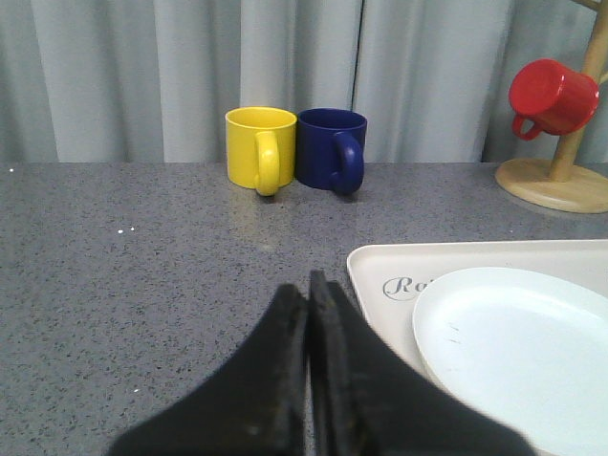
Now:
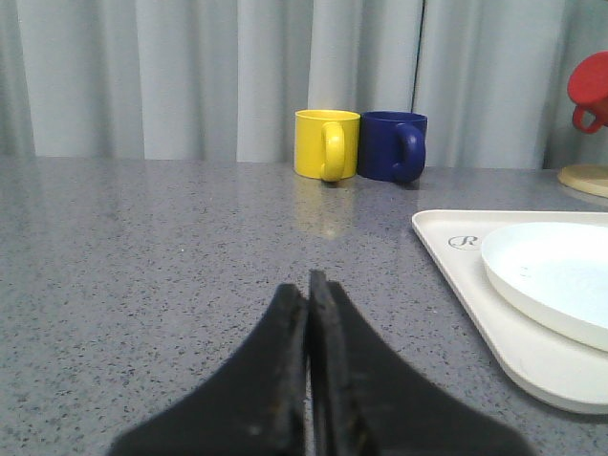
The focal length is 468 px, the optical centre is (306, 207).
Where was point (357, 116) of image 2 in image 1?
[292, 119]
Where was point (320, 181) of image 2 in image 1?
[255, 192]
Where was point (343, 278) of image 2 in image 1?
hidden
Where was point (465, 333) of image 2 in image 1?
hidden
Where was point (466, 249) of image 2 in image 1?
[400, 298]
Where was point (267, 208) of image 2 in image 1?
[194, 243]
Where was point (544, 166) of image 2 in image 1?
[483, 159]
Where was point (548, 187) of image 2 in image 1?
[486, 191]
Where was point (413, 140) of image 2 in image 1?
[351, 152]
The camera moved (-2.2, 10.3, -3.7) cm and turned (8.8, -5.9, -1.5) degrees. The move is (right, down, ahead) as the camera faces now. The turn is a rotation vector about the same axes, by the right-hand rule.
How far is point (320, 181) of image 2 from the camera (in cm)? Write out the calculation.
Same point in image 1: (255, 192)
Lens distortion: small
Without the rotation = (255, 192) rotated by (-8.8, 5.9, 1.5) degrees = (303, 263)
Parallax in y = 263 − 181 = 82 px
Pixels from centre = 263 − 207 = 56 px
Depth = (focal length × move down − pixels from centre × move ahead) / parallax = (468 × 10.3 − 56 × (-3.7)) / 82 = (4820.4 − (-207.2)) / 82 = 5027.6 / 82 = 61.3 cm
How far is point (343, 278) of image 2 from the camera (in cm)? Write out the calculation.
Same point in image 1: hidden, so can't triangulate
Estimated depth ≈ 35.5 cm
